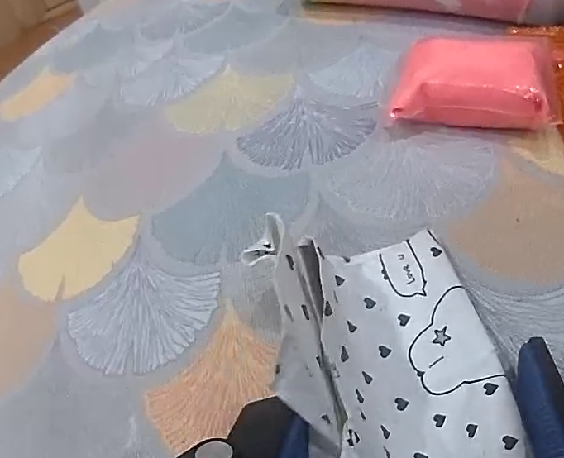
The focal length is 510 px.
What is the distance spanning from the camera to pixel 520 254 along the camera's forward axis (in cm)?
14.3

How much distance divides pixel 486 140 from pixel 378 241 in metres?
0.061

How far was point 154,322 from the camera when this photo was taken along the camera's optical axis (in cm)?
16.2

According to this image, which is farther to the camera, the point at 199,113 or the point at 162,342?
the point at 199,113

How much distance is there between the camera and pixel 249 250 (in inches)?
6.66

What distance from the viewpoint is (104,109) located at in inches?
9.97

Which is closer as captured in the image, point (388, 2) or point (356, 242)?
point (356, 242)

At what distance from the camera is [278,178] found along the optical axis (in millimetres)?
189

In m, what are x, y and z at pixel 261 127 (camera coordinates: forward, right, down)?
(0.211, -0.009, -0.042)

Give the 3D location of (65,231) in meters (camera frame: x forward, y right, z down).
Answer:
(0.201, -0.093, 0.001)

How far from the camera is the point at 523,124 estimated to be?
0.556 feet

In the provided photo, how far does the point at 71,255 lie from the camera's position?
0.191 m

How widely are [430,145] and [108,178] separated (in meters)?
0.136

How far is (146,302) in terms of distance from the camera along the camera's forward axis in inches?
6.58

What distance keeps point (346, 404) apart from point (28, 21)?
346.0 cm

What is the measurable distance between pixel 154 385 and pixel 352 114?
0.422 feet

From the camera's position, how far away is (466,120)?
0.176m

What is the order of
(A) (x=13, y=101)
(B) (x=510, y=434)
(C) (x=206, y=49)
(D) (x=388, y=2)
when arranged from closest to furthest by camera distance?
(B) (x=510, y=434)
(D) (x=388, y=2)
(C) (x=206, y=49)
(A) (x=13, y=101)

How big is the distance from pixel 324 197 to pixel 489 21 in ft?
0.450

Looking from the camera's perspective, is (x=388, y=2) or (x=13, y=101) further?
(x=13, y=101)

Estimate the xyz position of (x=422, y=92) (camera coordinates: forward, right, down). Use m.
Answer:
(0.177, 0.050, -0.051)

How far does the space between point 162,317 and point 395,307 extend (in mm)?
76

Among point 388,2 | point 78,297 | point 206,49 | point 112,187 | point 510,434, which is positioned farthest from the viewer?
point 206,49
